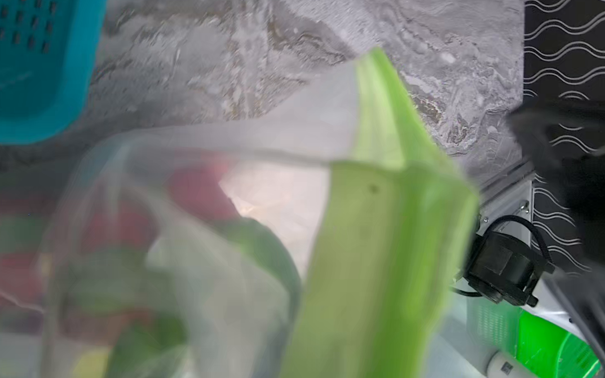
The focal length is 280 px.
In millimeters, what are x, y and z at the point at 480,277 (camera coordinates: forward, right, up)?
(417, 256, -116)

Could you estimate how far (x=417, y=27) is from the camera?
1.238 ft

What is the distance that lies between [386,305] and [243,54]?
0.919 ft

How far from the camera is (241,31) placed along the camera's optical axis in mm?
281

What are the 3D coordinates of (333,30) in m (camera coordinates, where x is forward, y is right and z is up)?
(0.325, 0.038, 0.184)

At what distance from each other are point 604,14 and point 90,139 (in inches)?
29.10

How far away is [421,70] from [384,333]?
0.336 metres

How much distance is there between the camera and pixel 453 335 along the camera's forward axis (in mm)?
619

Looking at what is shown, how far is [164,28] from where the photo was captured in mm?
250

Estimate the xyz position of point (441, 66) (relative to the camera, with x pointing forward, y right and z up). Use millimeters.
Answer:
(417, 216, 180)

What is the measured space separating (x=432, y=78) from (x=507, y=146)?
26.2cm

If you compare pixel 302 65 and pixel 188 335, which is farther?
pixel 302 65

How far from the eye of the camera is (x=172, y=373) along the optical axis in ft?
0.251

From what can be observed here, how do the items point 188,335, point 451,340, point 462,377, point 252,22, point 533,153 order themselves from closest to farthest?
point 188,335, point 533,153, point 252,22, point 451,340, point 462,377

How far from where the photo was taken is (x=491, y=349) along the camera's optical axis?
2.348ft

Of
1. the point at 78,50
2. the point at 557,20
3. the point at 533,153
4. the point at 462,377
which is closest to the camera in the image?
the point at 533,153

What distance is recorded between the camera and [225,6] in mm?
267

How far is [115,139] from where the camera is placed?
262mm

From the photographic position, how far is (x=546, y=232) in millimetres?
653

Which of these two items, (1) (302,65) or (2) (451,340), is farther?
(2) (451,340)

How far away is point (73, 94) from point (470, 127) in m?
0.543

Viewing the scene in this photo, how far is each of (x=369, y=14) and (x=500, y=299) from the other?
0.406 meters

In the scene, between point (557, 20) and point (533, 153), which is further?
point (557, 20)
